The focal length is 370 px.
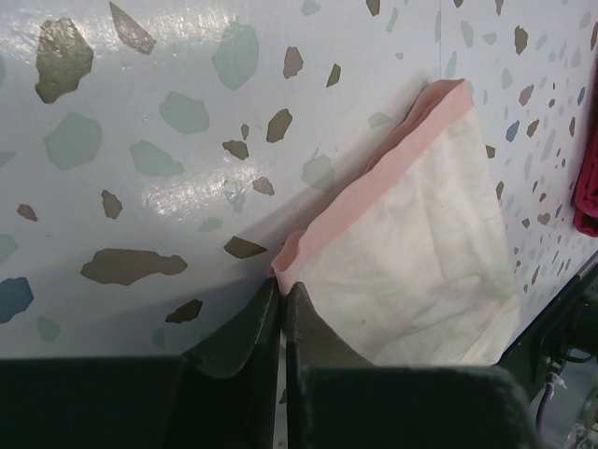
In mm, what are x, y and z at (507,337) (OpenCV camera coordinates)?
(169, 91, 301)

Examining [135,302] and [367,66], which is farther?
[367,66]

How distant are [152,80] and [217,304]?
80 mm

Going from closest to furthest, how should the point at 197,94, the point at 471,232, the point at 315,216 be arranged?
the point at 197,94
the point at 315,216
the point at 471,232

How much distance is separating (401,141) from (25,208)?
139 mm

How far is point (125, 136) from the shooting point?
0.104 m

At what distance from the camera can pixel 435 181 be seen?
0.191 meters

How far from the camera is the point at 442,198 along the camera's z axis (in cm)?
19.8

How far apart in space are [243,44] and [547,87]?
25.0 centimetres

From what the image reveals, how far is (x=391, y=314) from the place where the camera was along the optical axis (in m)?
0.197

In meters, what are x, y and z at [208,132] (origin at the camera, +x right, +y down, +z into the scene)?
(-0.031, -0.031, 0.119)

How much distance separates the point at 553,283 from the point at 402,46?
36.0 cm

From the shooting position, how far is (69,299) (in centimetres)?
10.6

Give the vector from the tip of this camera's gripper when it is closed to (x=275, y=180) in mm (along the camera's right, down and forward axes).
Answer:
(-3, -42, -9)

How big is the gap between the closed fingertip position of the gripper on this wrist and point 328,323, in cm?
3.7

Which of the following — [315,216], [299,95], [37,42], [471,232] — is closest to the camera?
[37,42]

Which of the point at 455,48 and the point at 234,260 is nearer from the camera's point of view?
the point at 234,260

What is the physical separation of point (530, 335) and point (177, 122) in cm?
42.1

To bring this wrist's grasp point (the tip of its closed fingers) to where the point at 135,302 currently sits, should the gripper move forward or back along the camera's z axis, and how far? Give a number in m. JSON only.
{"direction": "back", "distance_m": 0.030}

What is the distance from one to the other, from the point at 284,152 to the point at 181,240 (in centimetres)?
5.0

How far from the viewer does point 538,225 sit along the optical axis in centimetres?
32.5

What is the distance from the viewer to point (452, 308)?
0.238 meters

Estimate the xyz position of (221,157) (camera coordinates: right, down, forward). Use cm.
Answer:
(-2.8, -2.4, 12.4)

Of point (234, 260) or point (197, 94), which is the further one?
point (234, 260)

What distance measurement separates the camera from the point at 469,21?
18.9 centimetres

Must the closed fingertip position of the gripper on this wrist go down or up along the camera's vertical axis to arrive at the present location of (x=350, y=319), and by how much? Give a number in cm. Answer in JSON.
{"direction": "down", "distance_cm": 2.1}

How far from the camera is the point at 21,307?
0.099m
